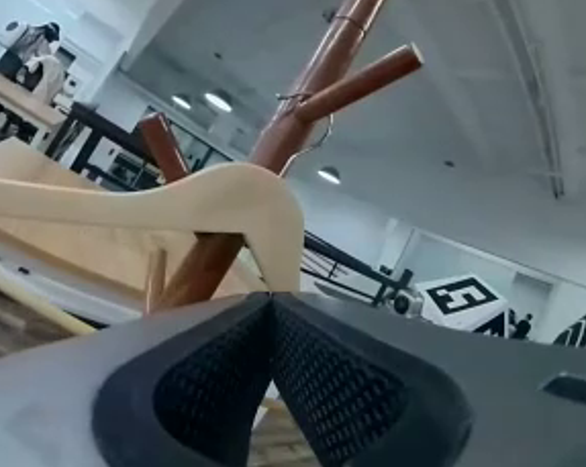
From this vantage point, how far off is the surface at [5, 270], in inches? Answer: 46.4
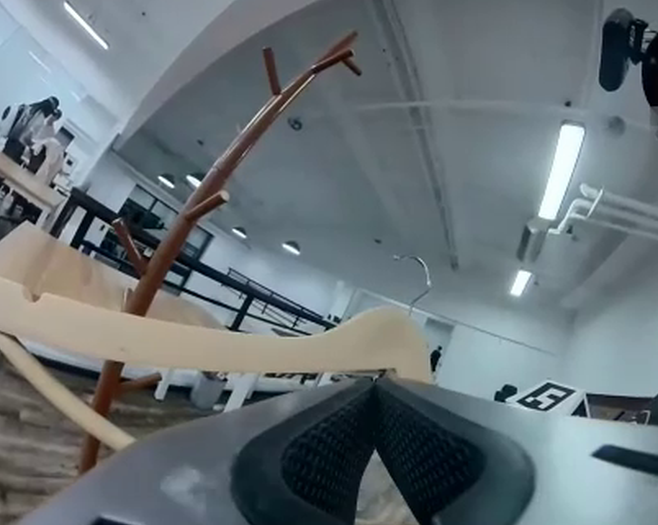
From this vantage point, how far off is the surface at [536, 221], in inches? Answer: 83.3
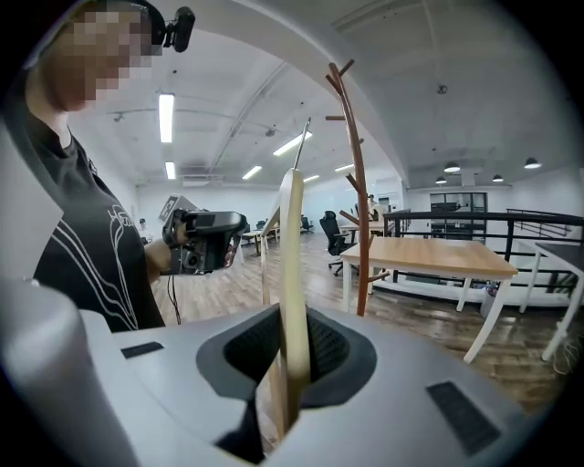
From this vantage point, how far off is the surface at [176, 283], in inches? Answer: 95.2
